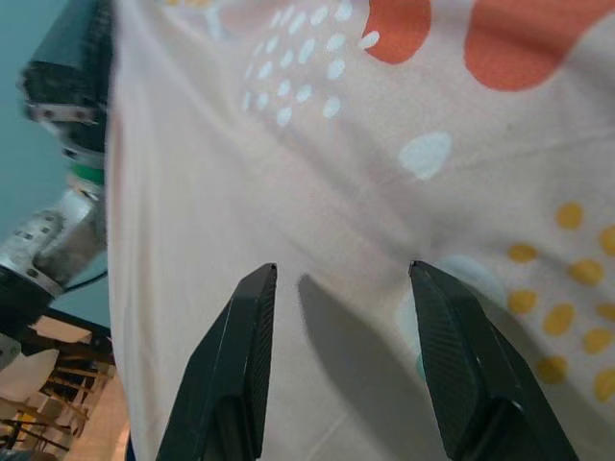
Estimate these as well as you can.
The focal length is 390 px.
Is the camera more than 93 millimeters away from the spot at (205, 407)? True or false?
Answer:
false
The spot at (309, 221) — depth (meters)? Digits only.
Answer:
0.134
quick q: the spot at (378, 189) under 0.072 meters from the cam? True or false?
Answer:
false
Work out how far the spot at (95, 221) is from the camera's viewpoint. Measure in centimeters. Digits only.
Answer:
30.1
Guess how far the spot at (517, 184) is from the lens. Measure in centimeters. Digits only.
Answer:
9.2
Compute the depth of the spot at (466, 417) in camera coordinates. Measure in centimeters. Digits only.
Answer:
7.0
